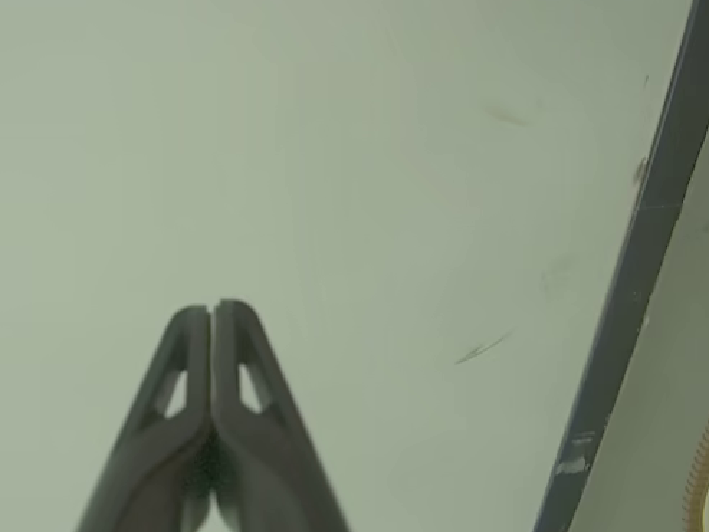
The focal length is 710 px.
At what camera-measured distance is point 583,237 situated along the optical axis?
0.708 meters

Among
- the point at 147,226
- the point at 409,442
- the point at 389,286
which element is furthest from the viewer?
the point at 409,442

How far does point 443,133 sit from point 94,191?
0.279m

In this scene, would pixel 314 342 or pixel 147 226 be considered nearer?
pixel 147 226

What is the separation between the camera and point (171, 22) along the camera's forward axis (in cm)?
48.2

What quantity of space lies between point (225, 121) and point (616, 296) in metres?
0.430

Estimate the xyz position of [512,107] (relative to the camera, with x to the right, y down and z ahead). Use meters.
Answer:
(0.119, -0.123, 0.607)

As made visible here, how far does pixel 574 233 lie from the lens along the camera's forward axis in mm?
701

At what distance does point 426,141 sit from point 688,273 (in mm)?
282

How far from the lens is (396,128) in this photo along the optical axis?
58.5 cm

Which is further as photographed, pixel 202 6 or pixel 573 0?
pixel 573 0

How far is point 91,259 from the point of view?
560 mm

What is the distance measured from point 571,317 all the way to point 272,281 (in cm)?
30.9

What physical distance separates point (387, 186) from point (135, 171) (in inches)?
8.15

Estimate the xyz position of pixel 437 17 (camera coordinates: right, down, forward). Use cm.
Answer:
(5.7, -17.7, 54.5)

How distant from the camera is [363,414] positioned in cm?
75.9

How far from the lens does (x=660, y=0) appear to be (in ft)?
1.958

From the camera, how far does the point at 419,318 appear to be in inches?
27.72

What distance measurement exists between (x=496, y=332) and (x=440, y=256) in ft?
0.397

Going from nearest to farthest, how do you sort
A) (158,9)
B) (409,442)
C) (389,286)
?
(158,9) < (389,286) < (409,442)

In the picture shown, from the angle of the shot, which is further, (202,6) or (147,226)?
(147,226)

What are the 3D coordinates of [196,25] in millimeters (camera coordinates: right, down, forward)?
(-108, -167, 489)

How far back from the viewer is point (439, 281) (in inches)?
27.00
